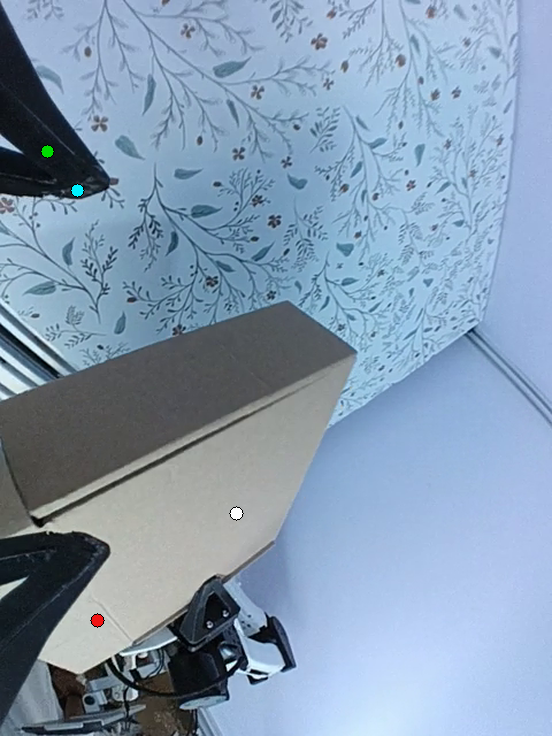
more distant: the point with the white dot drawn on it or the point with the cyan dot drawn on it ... point with the white dot drawn on it
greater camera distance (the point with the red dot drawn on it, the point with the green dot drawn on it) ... point with the red dot drawn on it
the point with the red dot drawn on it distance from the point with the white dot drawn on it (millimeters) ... 123
